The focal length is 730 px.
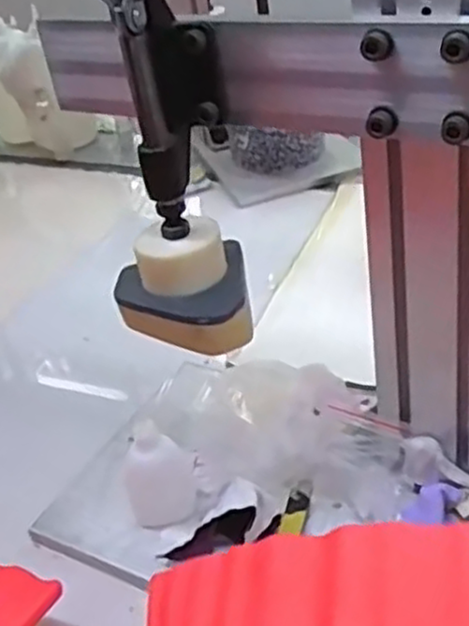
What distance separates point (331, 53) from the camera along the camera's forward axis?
0.433 meters

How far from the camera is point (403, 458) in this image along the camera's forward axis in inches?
19.88

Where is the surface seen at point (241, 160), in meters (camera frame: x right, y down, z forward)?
(0.010, -0.219, 1.033)

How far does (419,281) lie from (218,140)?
736mm

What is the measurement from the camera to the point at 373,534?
31.2cm

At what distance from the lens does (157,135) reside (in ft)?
1.317

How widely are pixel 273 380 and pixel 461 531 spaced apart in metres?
0.274

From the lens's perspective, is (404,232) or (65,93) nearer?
(404,232)

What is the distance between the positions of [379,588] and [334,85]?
0.957 ft

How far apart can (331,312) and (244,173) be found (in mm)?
318

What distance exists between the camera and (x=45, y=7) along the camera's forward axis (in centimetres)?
120.6

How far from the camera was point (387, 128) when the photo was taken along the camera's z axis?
356mm

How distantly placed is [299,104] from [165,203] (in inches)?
4.05

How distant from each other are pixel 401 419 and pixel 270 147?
1.899ft

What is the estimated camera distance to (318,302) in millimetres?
799

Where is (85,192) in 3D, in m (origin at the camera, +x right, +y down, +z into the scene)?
(-0.216, -0.178, 1.077)

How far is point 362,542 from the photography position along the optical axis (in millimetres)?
312

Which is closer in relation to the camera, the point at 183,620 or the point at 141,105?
the point at 183,620

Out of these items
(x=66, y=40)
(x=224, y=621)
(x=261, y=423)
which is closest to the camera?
(x=224, y=621)

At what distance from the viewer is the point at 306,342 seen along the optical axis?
794mm

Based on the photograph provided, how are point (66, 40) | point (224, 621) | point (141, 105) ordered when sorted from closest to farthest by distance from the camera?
point (224, 621) < point (141, 105) < point (66, 40)

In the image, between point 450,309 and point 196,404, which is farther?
point 196,404

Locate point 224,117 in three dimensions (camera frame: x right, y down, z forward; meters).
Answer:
(-0.006, -0.113, 0.414)
